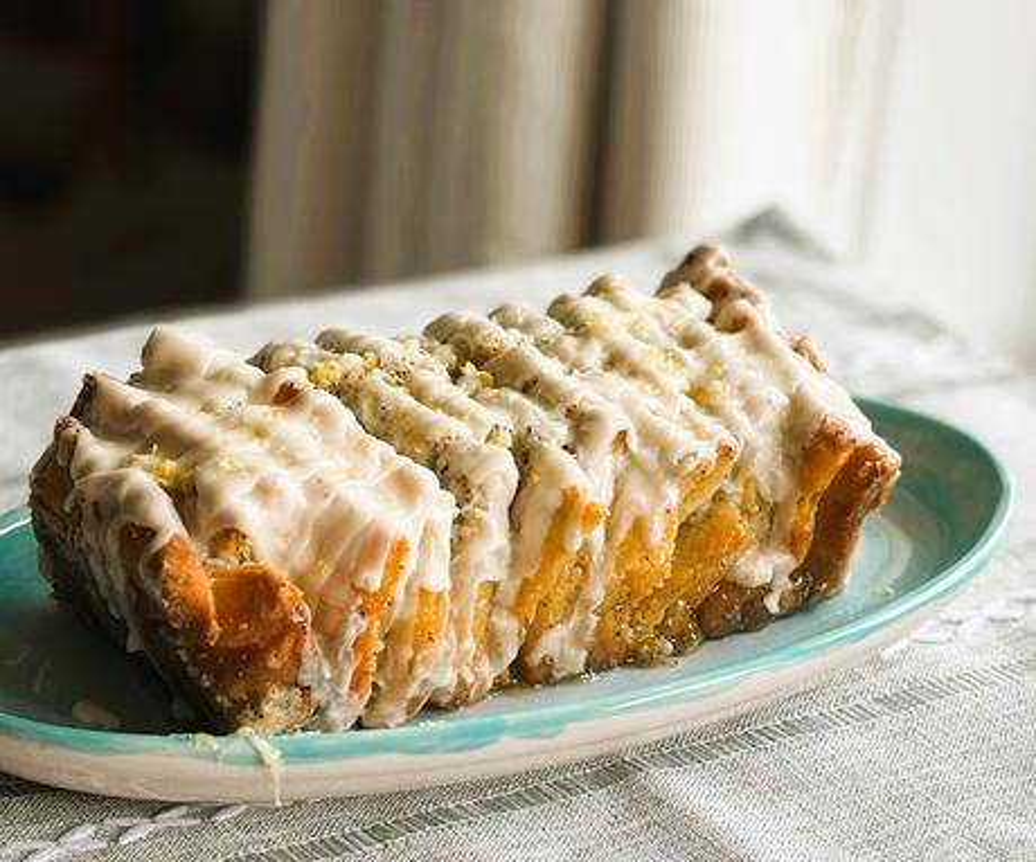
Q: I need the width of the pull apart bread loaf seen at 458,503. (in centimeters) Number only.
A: 10.1
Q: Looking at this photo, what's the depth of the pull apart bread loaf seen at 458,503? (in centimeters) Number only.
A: 82.8
